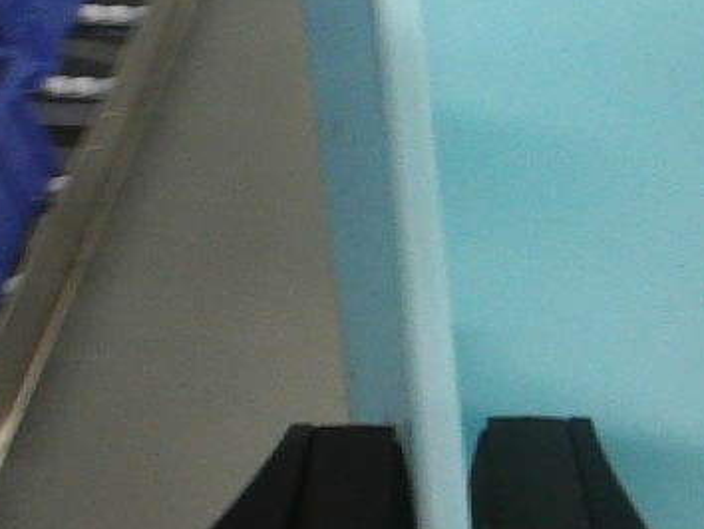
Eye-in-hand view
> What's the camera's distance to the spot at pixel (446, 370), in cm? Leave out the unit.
10.5
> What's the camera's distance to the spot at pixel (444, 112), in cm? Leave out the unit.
22.0
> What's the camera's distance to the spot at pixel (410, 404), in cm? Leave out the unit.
10.7
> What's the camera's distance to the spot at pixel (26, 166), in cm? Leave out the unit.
109.8
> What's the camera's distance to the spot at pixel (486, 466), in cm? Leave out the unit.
10.1
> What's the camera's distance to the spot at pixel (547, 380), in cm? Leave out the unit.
17.0
